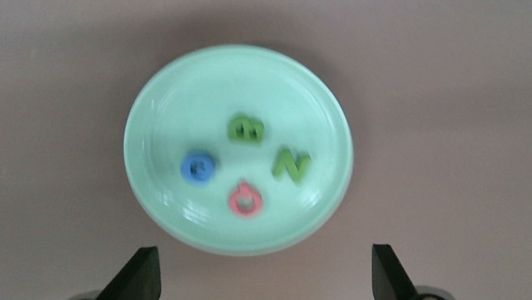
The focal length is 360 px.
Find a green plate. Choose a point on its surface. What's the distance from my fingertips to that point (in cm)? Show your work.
Where the fingertips would meet: pixel (265, 251), depth ≈ 16.4 cm
Green plate: pixel (238, 148), depth ≈ 33.7 cm
Forward = object depth - fingertip depth = 33.7 - 16.4 = 17.3 cm
Right of the fingertips ≈ -3.7 cm
Down from the fingertips ≈ -3.3 cm
Total distance = sqrt(forward^2 + right^2 + down^2) = sqrt(17.3^2 + (-3.7)^2 + (-3.3)^2) = 18.0 cm
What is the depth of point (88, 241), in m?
0.369
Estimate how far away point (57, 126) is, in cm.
32.4
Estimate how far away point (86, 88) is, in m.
0.314
